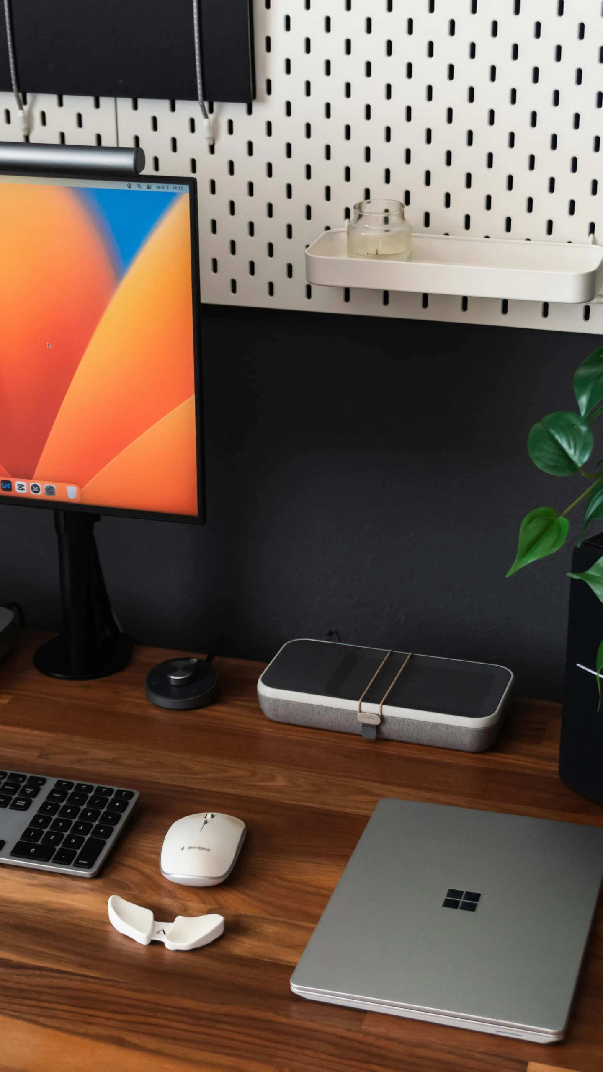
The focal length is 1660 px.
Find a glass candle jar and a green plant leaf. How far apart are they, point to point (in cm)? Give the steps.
Glass candle jar: at (379, 231), depth ≈ 176.5 cm
Green plant leaf: at (539, 536), depth ≈ 157.2 cm
Difference across the image ≈ 35.3 cm
Depth difference = 176.5 - 157.2 = 19.3 cm
Distance = √(difference across the image² + depth difference²) = √(35.3² + 19.3²) = 40.2 cm
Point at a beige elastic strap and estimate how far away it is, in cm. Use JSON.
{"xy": [367, 716], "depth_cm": 181.4}
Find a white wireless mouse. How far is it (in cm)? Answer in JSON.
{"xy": [202, 848], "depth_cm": 161.5}
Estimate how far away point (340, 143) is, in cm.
182.5
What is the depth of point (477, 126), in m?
1.78
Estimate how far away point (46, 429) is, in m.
1.85
